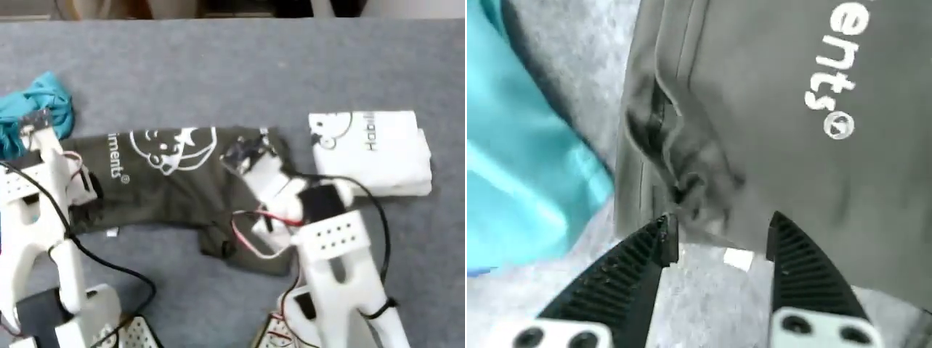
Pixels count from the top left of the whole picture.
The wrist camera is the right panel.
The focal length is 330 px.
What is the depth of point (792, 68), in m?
0.15
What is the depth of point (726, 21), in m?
0.15
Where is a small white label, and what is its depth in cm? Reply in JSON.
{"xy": [739, 259], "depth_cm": 19.1}
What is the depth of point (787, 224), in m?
0.12
